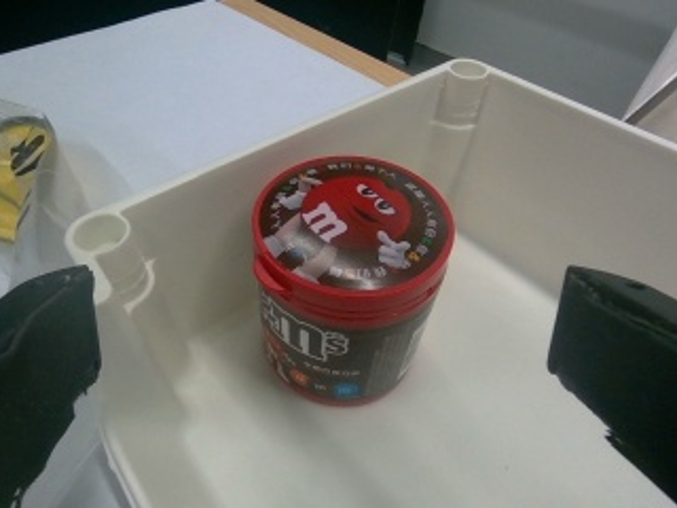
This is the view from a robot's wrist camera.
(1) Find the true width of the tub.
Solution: 2 inches
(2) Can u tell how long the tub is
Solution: 4 inches
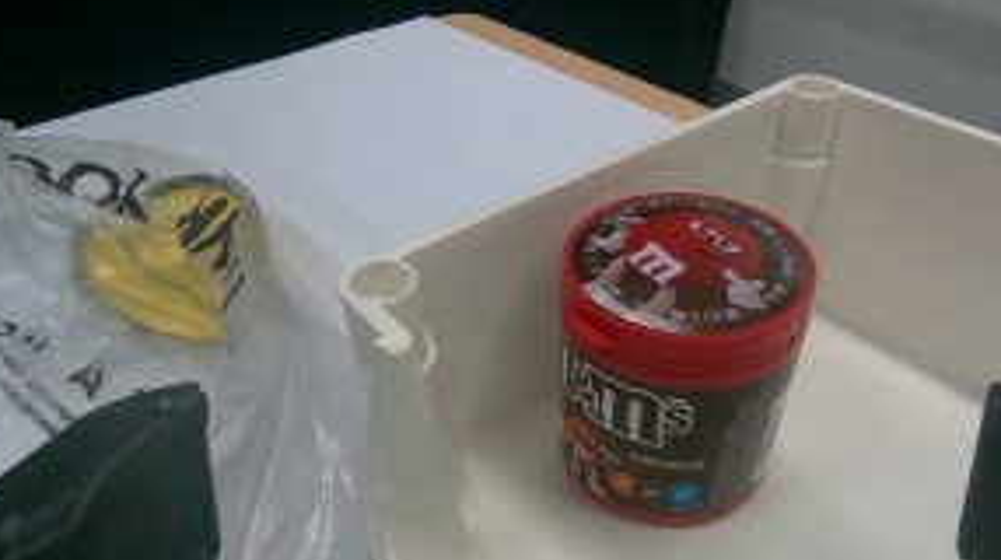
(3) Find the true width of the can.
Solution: 2 inches
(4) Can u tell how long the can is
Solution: 4 inches
